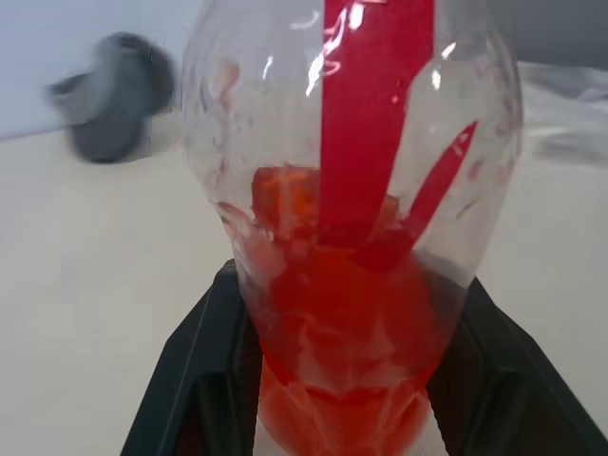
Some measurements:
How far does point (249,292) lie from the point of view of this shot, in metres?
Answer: approx. 0.062 m
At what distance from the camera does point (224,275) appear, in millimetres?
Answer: approx. 78 mm
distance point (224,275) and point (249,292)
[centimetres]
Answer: approx. 1.8 cm
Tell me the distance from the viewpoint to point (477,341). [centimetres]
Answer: approx. 6.5 cm
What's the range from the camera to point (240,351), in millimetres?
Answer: approx. 64 mm
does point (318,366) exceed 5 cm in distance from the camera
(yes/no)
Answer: yes
